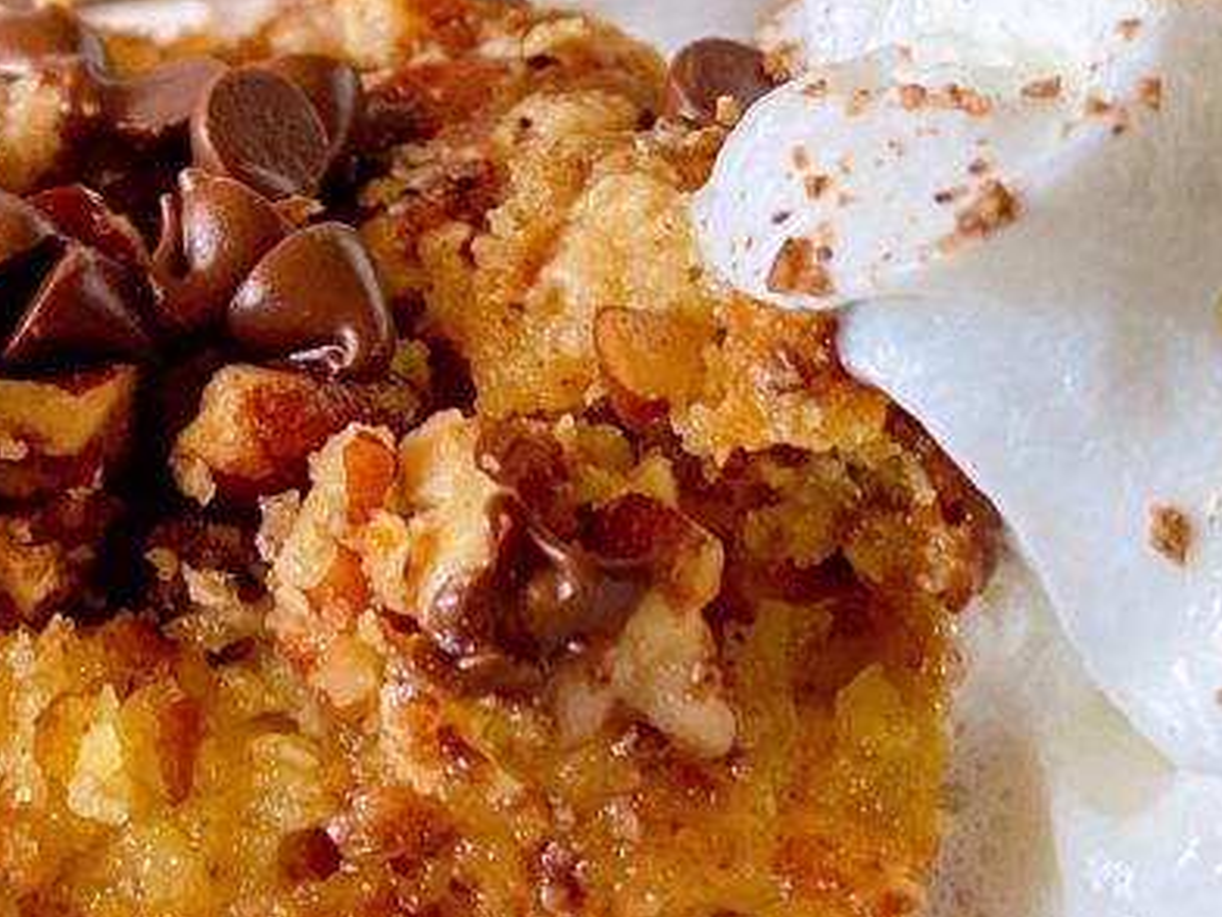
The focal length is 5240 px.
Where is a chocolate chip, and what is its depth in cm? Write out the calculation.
Pixel: (531, 606)
Edges: (437, 647), (646, 556)
Size in the image = √((646 - 437)² + (647 - 556)²) = 228 px
Actual size ≈ 1.3 cm
Depth = focal length × actual size / size in the image = 5240 × 1.3 / 228 = 29.9 cm
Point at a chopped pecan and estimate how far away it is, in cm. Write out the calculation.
Pixel: (260, 428)
Edges: (173, 475), (356, 382)
Size in the image = √((356 - 173)² + (475 - 382)²) = 205 px
Actual size ≈ 1.2 cm
Depth = focal length × actual size / size in the image = 5240 × 1.2 / 205 = 30.7 cm
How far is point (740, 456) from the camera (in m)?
0.312
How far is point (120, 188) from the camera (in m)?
0.332
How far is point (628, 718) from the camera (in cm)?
30.9
